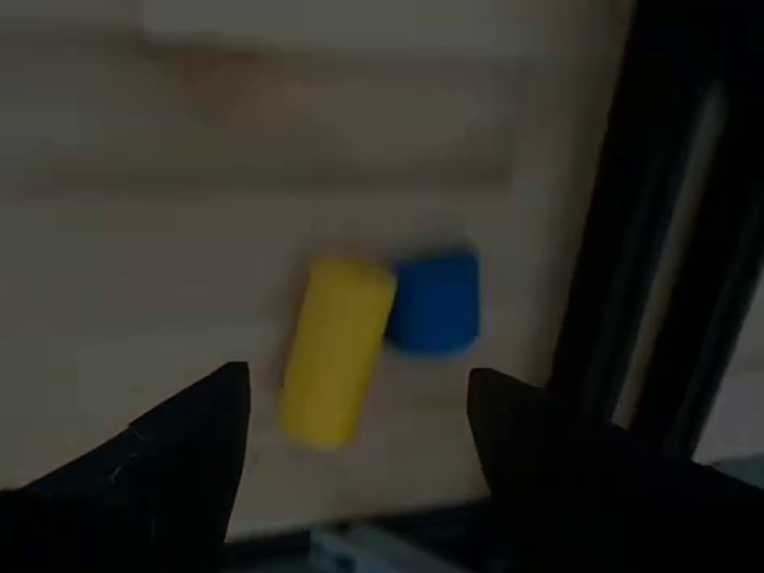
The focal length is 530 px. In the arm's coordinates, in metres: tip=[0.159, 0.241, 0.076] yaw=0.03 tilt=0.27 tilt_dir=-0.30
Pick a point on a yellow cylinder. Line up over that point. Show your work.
Yellow cylinder: pixel (351, 289)
Spot straight below the gripper: (283, 245)
Gap right in the picture ≈ 0.018 m
Gap up in the picture ≈ -0.010 m
Picture right, in the arm's axes = (cos(yaw), sin(yaw)) = (cos(0.03), sin(0.03)) = (1.000, 0.030)
Picture up, in the arm's axes = (-sin(yaw), cos(yaw)) = (-0.030, 1.000)
Move = gap right × picture right + gap up × picture up = 0.018 × (1.000, 0.030) + (-0.010) × (-0.030, 1.000) = (0.018, -0.009) m
Target = tip + move = (0.159, 0.241) + (0.018, -0.009) = (0.177, 0.232) m
Length of the move = √(0.018² + (-0.009)²) = 0.02012 m
Lined up before moving (within 0.02 m)? 0.02012 ≥ 0.02, so no
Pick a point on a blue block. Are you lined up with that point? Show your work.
Blue block: pixel (433, 317)
Spot straight below the gripper: (283, 245)
Gap right in the picture ≈ 0.050 m
Gap up in the picture ≈ -0.026 m
Picture right, in the arm's axes = (cos(yaw), sin(yaw)) = (cos(0.03), sin(0.03)) = (1.000, 0.030)
Picture up, in the arm's axes = (-sin(yaw), cos(yaw)) = (-0.030, 1.000)
Move = gap right × picture right + gap up × picture up = 0.050 × (1.000, 0.030) + (-0.026) × (-0.030, 1.000) = (0.051, -0.024) m
Target = tip + move = (0.159, 0.241) + (0.051, -0.024) = (0.210, 0.217) m
Length of the move = √(0.051² + (-0.024)²) = 0.056 m
Lined up (within 0.02 m)? 0.056 ≥ 0.02, so no
